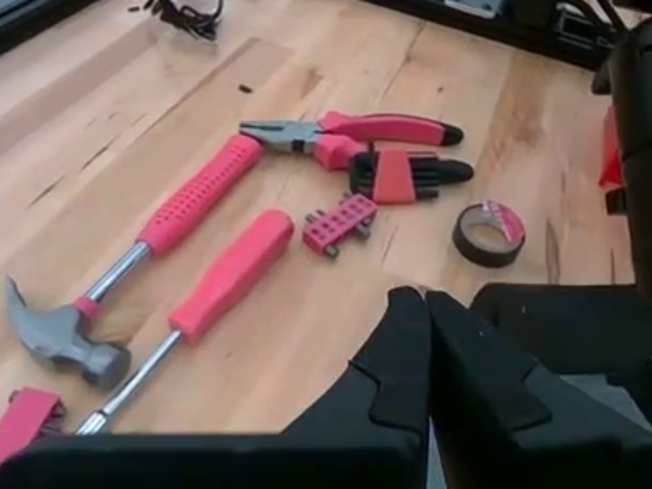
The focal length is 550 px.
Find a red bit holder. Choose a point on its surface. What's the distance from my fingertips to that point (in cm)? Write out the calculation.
Where the fingertips would meet: pixel (424, 325), depth ≈ 11.0 cm
Red bit holder: pixel (348, 218), depth ≈ 33.6 cm
Forward = object depth - fingertip depth = 33.6 - 11.0 = 22.6 cm
Right of the fingertips ≈ -2.5 cm
Down from the fingertips ≈ -2.6 cm
Straight-line distance = √(forward² + right² + down²) = √(22.6² + (-2.5)² + (-2.6)²) = 22.9 cm
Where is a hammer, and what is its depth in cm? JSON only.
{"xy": [51, 328], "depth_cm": 25.2}
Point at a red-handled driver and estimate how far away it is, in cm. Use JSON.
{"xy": [258, 247], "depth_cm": 30.1}
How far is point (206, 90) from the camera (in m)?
0.416
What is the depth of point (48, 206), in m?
0.319
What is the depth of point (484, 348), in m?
0.080
